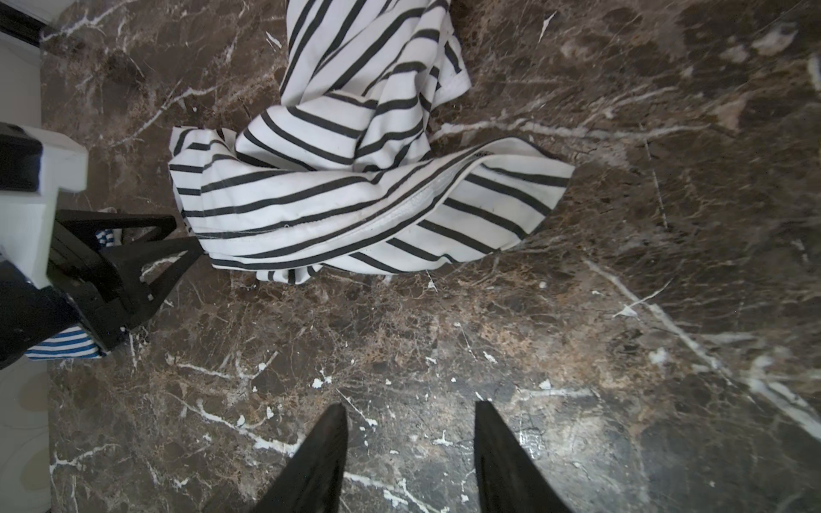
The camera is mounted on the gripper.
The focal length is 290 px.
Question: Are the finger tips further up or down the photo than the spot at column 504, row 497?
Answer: up

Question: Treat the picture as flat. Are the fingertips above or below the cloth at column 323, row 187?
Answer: below

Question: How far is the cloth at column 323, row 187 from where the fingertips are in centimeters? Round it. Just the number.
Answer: 14

